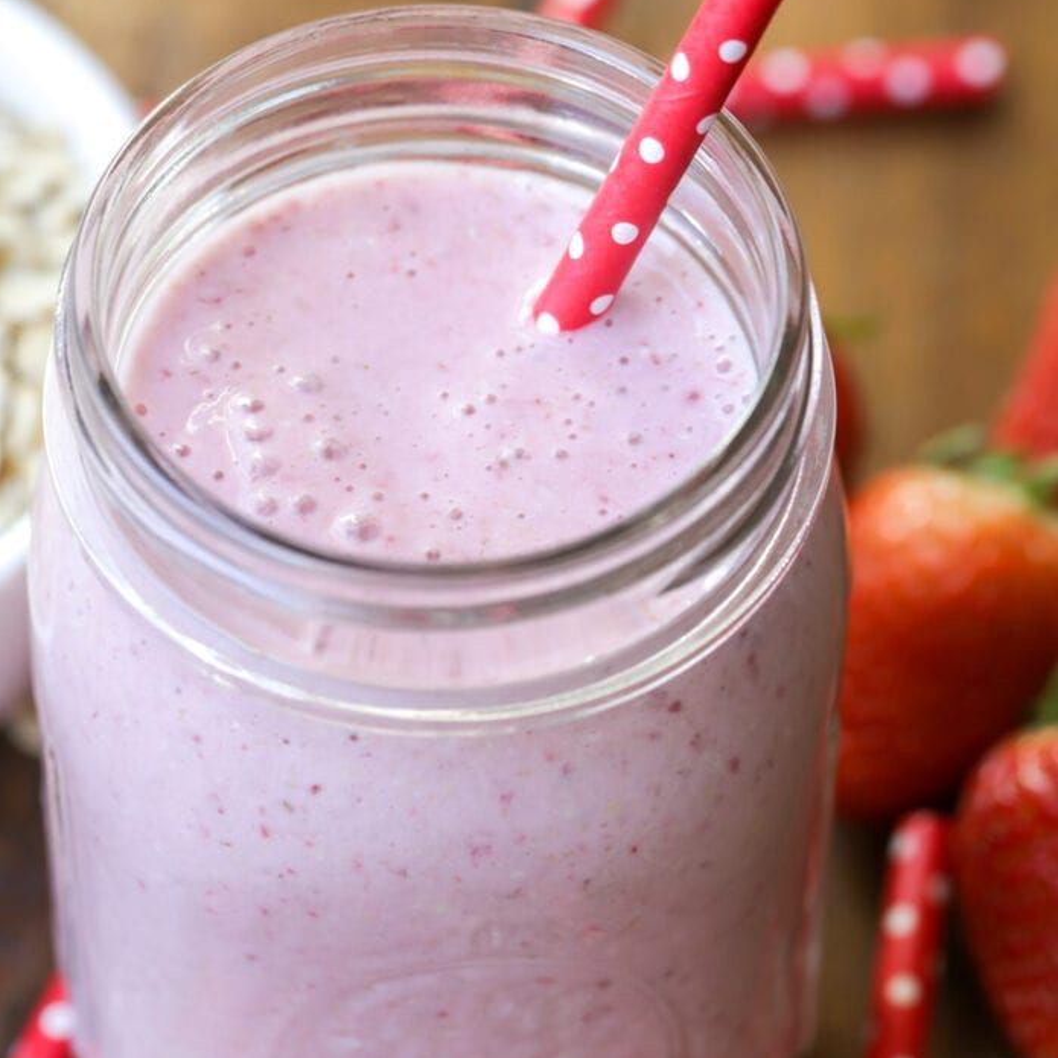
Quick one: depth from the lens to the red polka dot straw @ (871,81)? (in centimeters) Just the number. 51.4
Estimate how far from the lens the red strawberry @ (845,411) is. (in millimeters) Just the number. 473
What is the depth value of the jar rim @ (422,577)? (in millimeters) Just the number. 333
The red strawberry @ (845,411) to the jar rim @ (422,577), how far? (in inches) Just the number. 6.0
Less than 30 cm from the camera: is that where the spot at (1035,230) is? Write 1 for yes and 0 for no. 0
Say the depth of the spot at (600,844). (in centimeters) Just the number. 36.0
